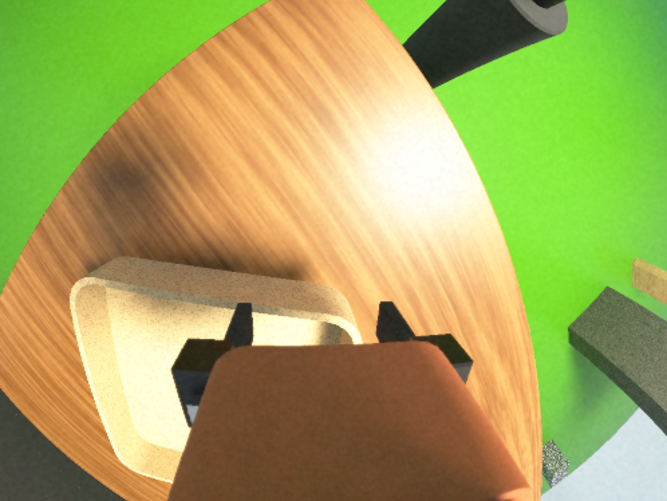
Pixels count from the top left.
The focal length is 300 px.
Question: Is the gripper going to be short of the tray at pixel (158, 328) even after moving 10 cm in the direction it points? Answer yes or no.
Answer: no

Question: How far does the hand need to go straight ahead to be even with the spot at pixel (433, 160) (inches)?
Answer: 3.0 in

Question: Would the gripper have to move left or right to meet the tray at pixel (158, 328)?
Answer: left

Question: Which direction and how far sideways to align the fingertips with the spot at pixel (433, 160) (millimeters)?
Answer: right by 88 mm

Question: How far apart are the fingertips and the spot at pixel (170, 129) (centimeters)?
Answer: 15.9 cm

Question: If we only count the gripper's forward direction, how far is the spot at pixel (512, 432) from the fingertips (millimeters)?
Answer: 77 mm

